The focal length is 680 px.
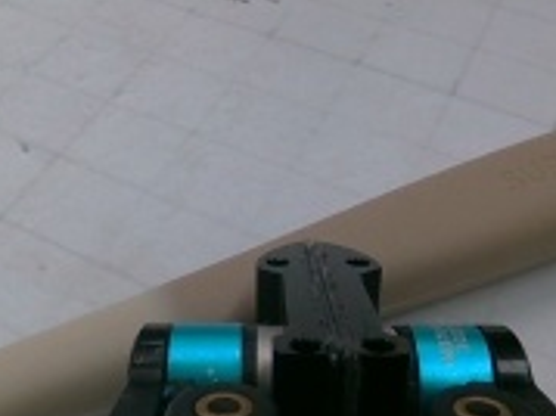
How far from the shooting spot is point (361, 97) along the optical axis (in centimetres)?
16.3

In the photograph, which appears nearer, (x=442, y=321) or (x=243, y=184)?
(x=442, y=321)

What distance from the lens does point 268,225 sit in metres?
0.14

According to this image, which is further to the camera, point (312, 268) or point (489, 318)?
point (489, 318)

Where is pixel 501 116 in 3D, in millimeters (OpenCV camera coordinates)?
(51, -21, 161)

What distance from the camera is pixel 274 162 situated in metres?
0.15

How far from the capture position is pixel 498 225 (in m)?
0.11

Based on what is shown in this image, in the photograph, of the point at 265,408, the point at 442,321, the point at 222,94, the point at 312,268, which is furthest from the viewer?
the point at 222,94

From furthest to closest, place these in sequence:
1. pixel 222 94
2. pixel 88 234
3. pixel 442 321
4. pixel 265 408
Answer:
pixel 222 94 → pixel 88 234 → pixel 442 321 → pixel 265 408

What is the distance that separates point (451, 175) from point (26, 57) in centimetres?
11.0

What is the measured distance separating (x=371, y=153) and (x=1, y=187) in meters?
0.08

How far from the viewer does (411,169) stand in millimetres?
149

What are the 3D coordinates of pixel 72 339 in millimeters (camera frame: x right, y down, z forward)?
(-30, 19, 95)

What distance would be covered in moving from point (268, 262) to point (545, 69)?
0.11m

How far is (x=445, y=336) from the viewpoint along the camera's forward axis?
7.8 centimetres

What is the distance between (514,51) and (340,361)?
130 mm

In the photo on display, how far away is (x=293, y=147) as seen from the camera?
0.499 ft

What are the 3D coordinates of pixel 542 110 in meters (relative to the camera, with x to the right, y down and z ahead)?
(0.061, -0.022, 0.163)

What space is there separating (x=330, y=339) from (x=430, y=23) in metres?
0.13

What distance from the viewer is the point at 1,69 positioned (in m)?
0.17

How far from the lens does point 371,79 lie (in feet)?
0.55

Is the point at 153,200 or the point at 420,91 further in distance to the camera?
the point at 420,91

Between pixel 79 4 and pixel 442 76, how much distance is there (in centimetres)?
9.7
